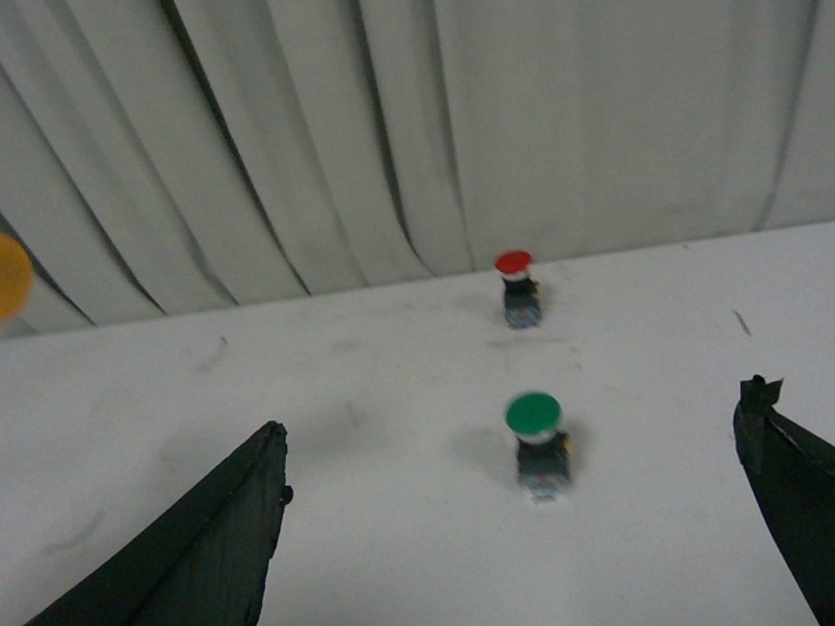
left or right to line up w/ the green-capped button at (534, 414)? right
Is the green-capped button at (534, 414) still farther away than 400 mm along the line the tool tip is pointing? no
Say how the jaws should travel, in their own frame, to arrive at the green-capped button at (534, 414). 51 mm right, 183 mm down, 208 mm forward
